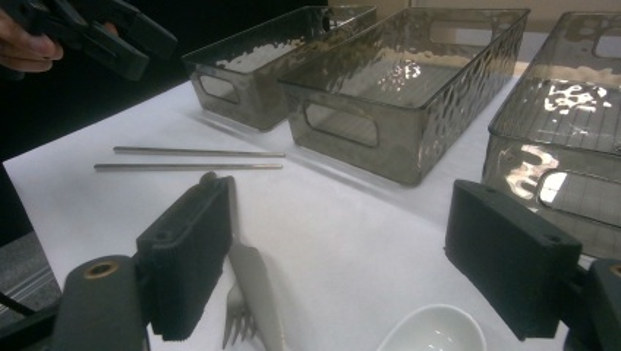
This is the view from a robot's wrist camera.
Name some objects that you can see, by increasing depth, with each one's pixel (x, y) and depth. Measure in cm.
1. gray transparent plastic bin: [554, 145]; 17.3 cm
2. white bowl: [438, 326]; 18.2 cm
3. silver fork: [239, 321]; 20.0 cm
4. silver table knife: [251, 272]; 21.2 cm
5. gray transparent plastic bin: [235, 78]; 36.2 cm
6. metal chopstick: [101, 167]; 38.9 cm
7. gray transparent plastic bin: [390, 100]; 39.8 cm
8. metal chopstick: [119, 149]; 41.7 cm

